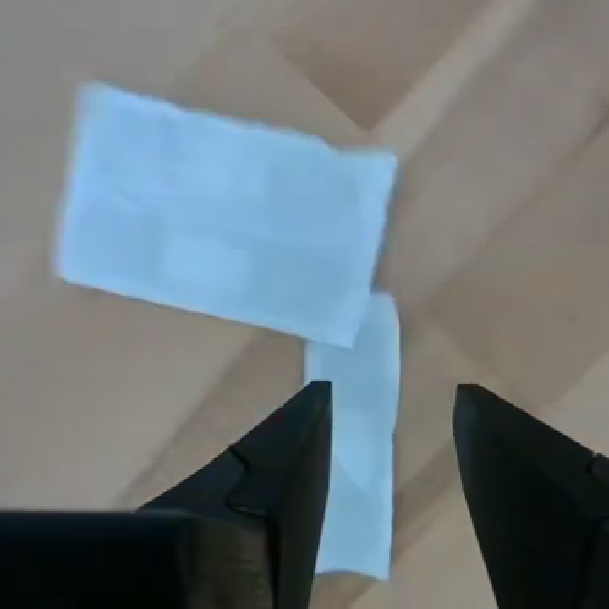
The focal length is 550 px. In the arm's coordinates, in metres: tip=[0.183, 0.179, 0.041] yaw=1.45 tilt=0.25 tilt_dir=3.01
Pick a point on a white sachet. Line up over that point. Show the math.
White sachet: pixel (225, 215)
Spot straight below the gripper: (376, 359)
Error right in the image ≈ -0.042 m
Error up in the image ≈ 0.041 m
Image right, in the arm's axes = (cos(yaw), sin(yaw)) = (cos(1.45), sin(1.45)) = (0.121, 0.993)
Image up, in the arm's axes = (-sin(yaw), cos(yaw)) = (-0.993, 0.121)
Move = error right × image right + error up × image up = -0.042 × (0.121, 0.993) + 0.041 × (-0.993, 0.121) = (-0.046, -0.037) m
New position = tip + move = (0.183, 0.179) + (-0.046, -0.037) = (0.137, 0.142) m
Length of the move = √((-0.046)² + (-0.037)²) = 0.059 m
Lined up already (within 0.02 m)? 0.059 ≥ 0.02, so no
